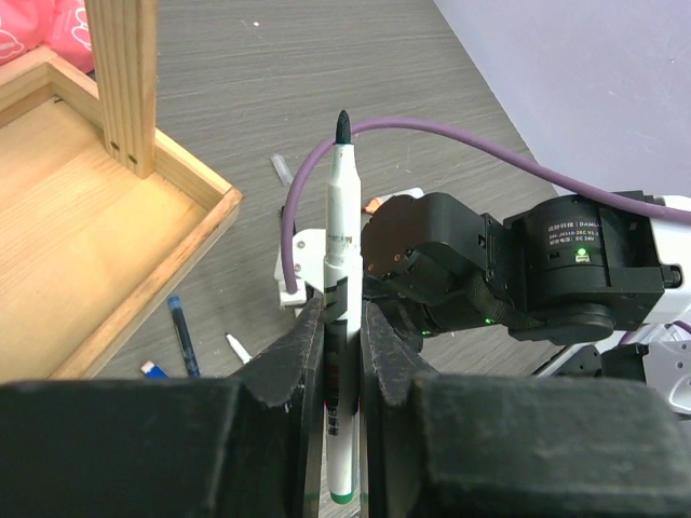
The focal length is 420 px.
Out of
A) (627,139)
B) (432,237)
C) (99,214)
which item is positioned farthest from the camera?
(627,139)

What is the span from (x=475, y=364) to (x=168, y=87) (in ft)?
1.628

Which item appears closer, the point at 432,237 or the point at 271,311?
the point at 432,237

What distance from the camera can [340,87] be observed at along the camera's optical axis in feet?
1.999

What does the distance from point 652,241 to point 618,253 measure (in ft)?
0.062

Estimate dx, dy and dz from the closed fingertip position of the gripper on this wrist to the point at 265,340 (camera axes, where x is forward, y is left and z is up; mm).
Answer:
(280, 80, -64)

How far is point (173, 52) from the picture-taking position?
1.696 feet

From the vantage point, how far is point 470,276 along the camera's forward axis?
0.247m

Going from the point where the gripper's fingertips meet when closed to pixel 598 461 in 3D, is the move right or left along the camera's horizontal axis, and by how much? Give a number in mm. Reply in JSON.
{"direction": "right", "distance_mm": 21}

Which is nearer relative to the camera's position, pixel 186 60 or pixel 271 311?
pixel 271 311

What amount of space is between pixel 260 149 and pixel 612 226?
0.395m

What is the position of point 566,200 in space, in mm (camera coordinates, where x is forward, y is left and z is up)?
(241, -126, 35)

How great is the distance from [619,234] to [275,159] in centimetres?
38.4

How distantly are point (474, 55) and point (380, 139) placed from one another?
373mm

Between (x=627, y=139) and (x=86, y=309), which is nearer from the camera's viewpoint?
(x=86, y=309)

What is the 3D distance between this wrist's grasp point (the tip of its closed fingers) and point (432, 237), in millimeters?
97

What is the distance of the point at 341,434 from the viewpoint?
123 mm

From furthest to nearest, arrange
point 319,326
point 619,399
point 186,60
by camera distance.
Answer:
point 186,60 > point 319,326 > point 619,399

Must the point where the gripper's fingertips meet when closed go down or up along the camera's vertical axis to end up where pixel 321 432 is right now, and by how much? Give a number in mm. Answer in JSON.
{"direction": "down", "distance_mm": 32}

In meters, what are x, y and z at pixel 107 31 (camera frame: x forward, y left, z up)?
(0.291, 0.166, 0.159)

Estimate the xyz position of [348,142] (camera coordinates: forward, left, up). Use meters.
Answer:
(0.094, -0.001, 0.026)

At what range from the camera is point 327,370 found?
0.382 feet

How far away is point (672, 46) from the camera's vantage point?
58.7 cm

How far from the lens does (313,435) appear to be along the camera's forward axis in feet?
0.314

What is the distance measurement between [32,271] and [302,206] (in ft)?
0.896

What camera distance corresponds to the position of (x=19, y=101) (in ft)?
1.299

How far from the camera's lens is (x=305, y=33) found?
24.56 inches
